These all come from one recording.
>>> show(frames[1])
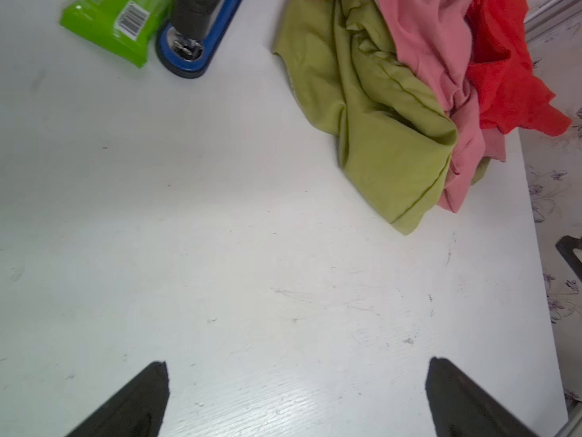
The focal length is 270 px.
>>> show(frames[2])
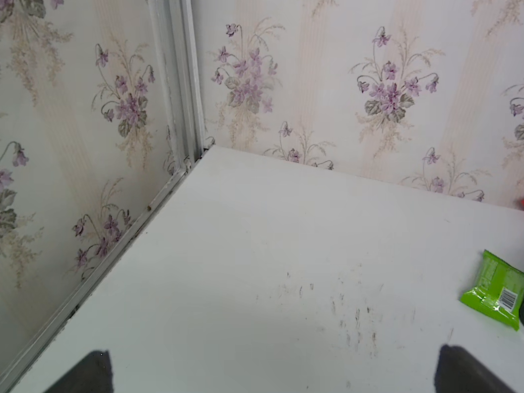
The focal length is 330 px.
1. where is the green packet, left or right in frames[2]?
right
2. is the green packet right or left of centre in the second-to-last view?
left
